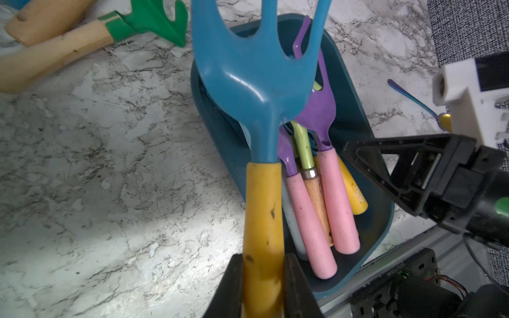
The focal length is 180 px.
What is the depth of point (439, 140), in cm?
14.3
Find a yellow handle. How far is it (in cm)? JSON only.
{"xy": [258, 252], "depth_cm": 7.0}
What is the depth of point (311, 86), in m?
0.11
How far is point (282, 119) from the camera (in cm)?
9.6
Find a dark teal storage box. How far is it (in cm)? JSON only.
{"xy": [350, 126], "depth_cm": 21.0}
